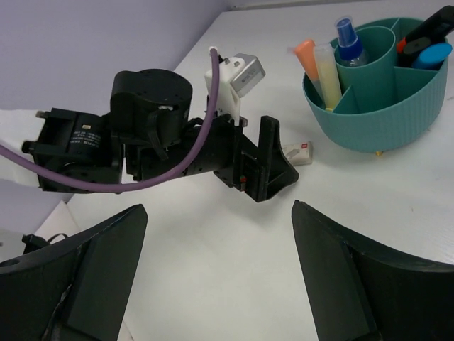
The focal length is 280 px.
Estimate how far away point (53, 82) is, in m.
0.64
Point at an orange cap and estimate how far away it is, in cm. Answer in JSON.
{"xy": [303, 51], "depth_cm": 32.1}
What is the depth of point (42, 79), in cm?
62.3
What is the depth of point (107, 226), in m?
0.11
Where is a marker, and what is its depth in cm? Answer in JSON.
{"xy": [438, 25], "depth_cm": 25.1}
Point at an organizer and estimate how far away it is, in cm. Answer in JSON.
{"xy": [363, 120], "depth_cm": 29.0}
